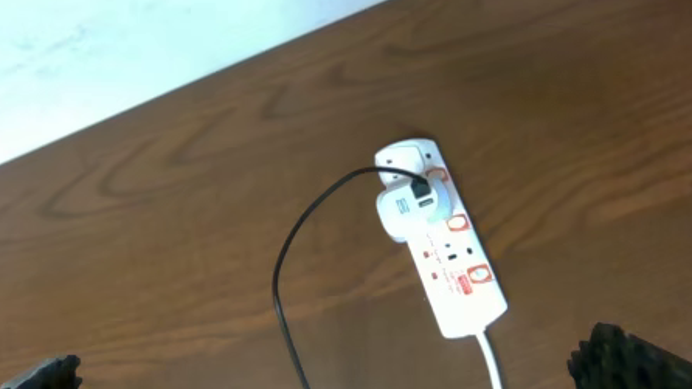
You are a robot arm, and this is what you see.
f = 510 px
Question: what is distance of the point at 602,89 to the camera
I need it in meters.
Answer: about 0.541 meters

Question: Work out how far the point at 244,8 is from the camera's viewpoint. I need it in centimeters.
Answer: about 59.1 centimeters

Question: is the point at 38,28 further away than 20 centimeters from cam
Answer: yep

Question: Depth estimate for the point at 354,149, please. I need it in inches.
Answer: about 22.8 inches

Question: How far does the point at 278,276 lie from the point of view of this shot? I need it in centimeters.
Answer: about 54.7 centimeters

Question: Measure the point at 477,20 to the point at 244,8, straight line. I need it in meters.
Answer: about 0.274 meters

